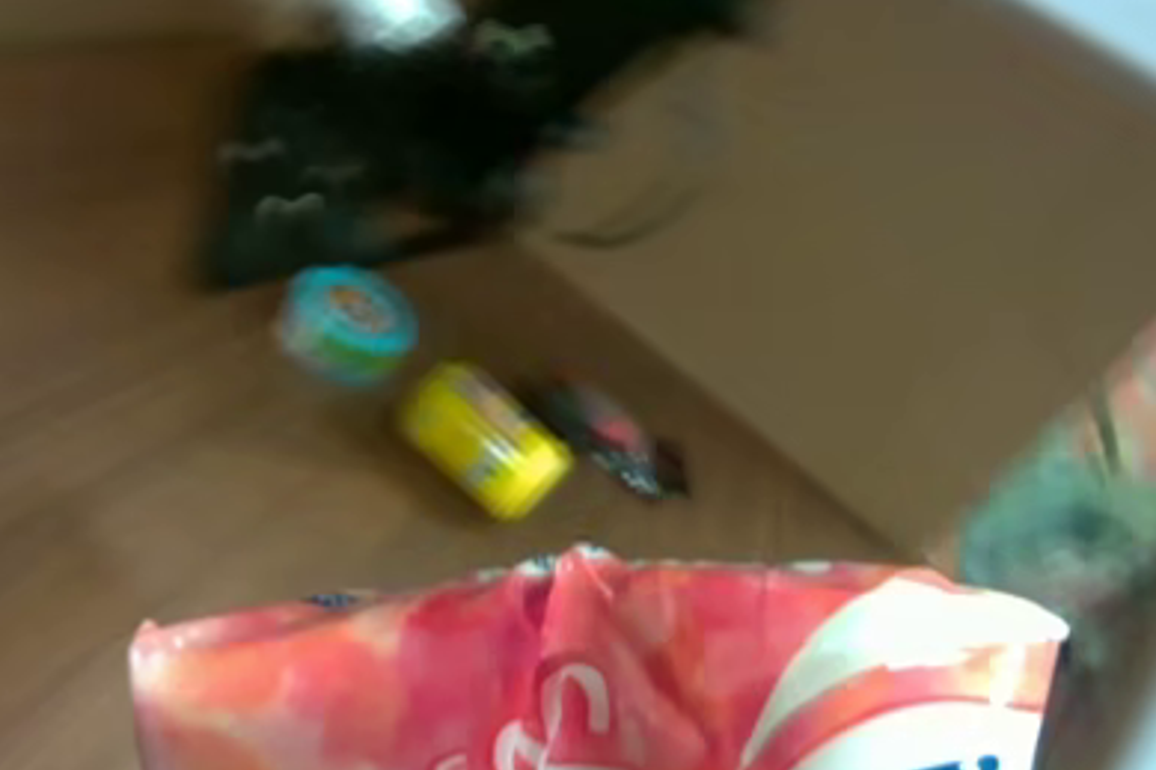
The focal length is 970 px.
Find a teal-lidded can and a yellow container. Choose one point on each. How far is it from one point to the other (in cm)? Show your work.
Teal-lidded can: at (349, 322), depth ≈ 57.6 cm
Yellow container: at (473, 432), depth ≈ 55.9 cm
Difference across the image ≈ 10.3 cm
Depth difference = 57.6 − 55.9 = 1.7 cm
Total distance = √(difference across the image² + depth difference²) = √(10.3² + 1.7²) = 10.4 cm
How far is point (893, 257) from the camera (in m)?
0.812
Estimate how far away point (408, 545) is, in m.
0.528
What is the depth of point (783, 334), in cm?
86.9
